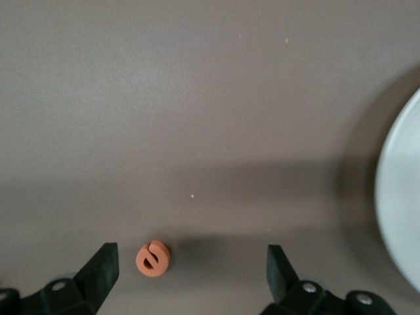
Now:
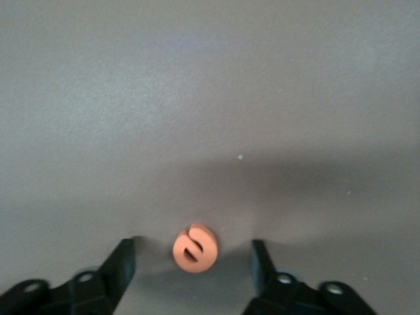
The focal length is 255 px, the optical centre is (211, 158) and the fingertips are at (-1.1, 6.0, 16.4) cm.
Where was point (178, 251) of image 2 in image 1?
[140, 260]
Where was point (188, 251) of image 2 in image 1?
[147, 260]
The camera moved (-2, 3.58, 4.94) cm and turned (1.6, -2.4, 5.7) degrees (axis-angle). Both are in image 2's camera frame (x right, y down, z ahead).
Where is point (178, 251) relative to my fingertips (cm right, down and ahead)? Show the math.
In image 1: (140, 260)
Lens distortion: small
Corrected for the turn = (140, 260) rotated by (-1.6, 2.4, -5.7) degrees = (161, 273)
Shift in y = 273 − 251 = 22 px
Pixels from centre = 273 − 158 = 115 px
Depth = (focal length × move down − pixels from centre × move ahead) / shift = (255 × 3.58 − 115 × 4.94) / 22 = (912.9 − 568.1) / 22 = 344.8 / 22 = 15.7 cm
Right of the camera = (x − centre x) × depth / focal length = (178 − 211) × 15.7 / 255 = -2.0 cm
Down from the camera = (y − centre y) × depth / focal length = (251 − 158) × 15.7 / 255 = 5.7 cm
From the fingertips = (right, down, depth) − fingertips = (-2.0, 5.7, 15.7) − (-1.1, 6.0, 16.4) = (-0.9, -0.3, -0.7) cm
Between the fingers? yes
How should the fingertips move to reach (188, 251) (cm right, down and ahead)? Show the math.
In image 1: (147, 260)
Lens distortion: small
Corrected for the turn = (147, 260) rotated by (-1.6, 2.4, -5.7) degrees = (168, 273)
Shift in y = 273 − 251 = 22 px
Pixels from centre = 273 − 158 = 115 px
Depth = (focal length × move down − pixels from centre × move ahead) / shift = (255 × 3.58 − 115 × 4.94) / 22 = (912.9 − 568.1) / 22 = 344.8 / 22 = 15.7 cm
Right of the camera = (x − centre x) × depth / focal length = (188 − 211) × 15.7 / 255 = -1.4 cm
Down from the camera = (y − centre y) × depth / focal length = (251 − 158) × 15.7 / 255 = 5.7 cm
From the fingertips = (right, down, depth) − fingertips = (-1.4, 5.7, 15.7) − (-1.1, 6.0, 16.4) = (-0.3, -0.3, -0.7) cm
Between the fingers? yes
